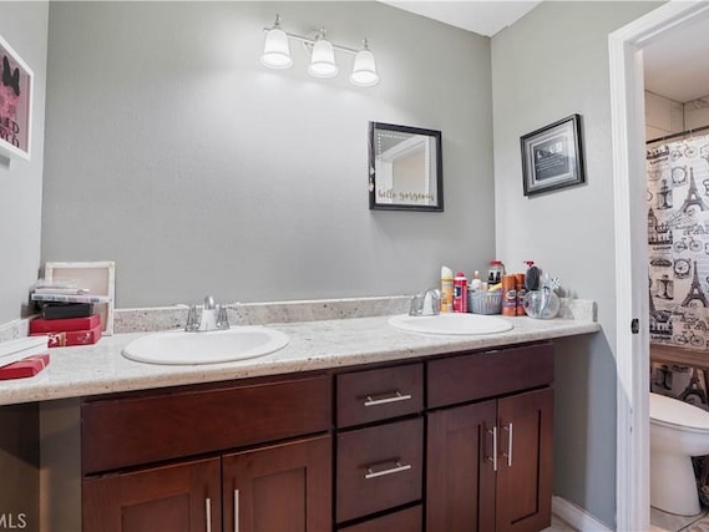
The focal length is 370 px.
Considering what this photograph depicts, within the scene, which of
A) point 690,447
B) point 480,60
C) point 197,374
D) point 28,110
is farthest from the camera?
point 480,60

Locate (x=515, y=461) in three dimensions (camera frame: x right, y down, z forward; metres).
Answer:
(0.56, 0.68, 1.28)

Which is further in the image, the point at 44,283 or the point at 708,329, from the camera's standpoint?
the point at 708,329

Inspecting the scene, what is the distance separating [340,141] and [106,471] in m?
1.38

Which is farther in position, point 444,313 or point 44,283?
point 444,313

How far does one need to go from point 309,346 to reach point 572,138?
1368mm

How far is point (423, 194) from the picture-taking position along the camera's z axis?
178 centimetres

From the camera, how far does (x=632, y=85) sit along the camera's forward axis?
1.35 meters

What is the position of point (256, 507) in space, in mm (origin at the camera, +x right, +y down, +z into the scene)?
(-243, 598, 906)

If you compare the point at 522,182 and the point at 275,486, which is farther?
the point at 522,182

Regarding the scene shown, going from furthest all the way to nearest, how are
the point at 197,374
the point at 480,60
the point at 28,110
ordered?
the point at 480,60 > the point at 28,110 > the point at 197,374

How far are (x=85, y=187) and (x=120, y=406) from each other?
0.82m

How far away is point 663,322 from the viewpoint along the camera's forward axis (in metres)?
2.32

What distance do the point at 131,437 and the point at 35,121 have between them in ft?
3.29

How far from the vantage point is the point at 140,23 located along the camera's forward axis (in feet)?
4.32

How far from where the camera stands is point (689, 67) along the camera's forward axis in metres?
2.24

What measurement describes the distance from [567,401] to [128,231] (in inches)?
73.6

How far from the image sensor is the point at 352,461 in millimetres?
1022

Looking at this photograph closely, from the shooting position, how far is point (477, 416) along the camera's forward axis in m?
1.20

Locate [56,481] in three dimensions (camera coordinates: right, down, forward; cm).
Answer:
(-93, 67, 114)

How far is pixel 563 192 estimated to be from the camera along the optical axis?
5.22 feet

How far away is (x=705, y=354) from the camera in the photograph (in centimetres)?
207

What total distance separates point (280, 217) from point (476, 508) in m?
1.26
